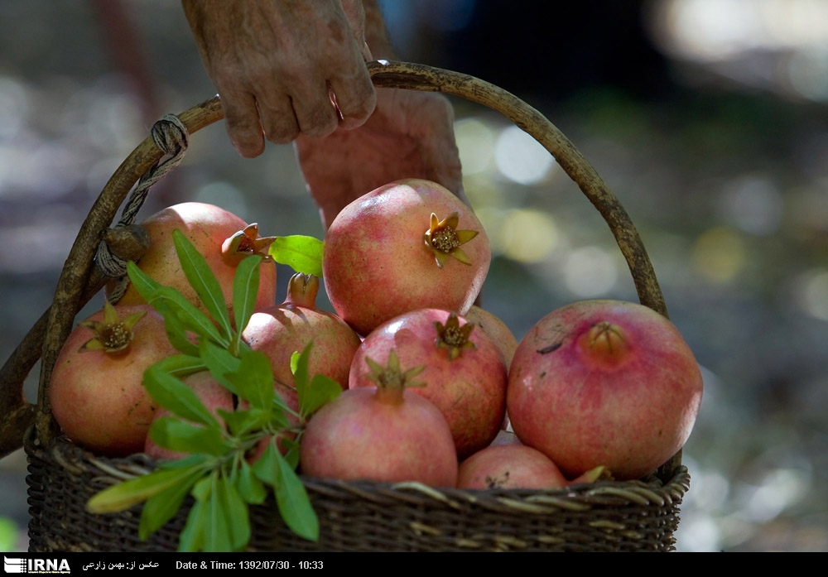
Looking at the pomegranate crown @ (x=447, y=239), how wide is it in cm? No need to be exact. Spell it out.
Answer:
Three centimetres
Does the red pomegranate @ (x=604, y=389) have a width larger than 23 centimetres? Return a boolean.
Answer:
False
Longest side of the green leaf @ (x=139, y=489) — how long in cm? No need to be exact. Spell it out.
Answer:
Six centimetres
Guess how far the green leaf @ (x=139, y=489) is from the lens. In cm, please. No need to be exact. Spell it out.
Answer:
Fifty-eight centimetres
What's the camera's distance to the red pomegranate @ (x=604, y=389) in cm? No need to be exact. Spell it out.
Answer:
Sixty-four centimetres
